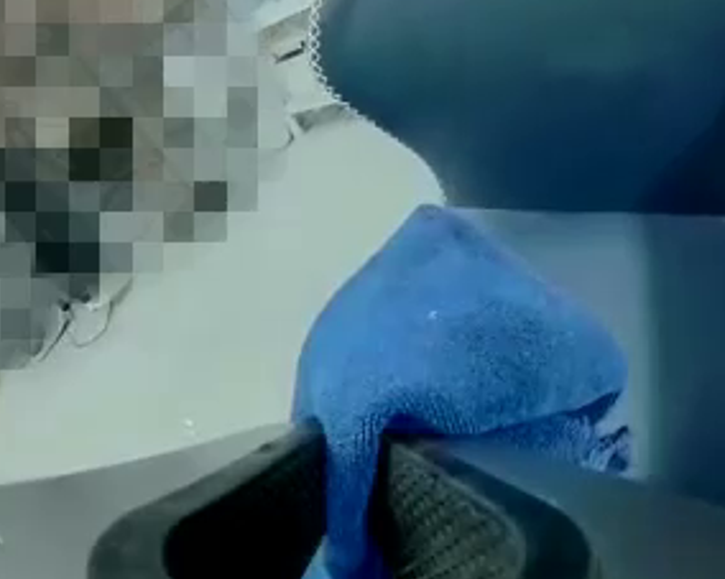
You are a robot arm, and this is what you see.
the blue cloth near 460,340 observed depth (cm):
11
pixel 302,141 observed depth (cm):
177
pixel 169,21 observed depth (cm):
163
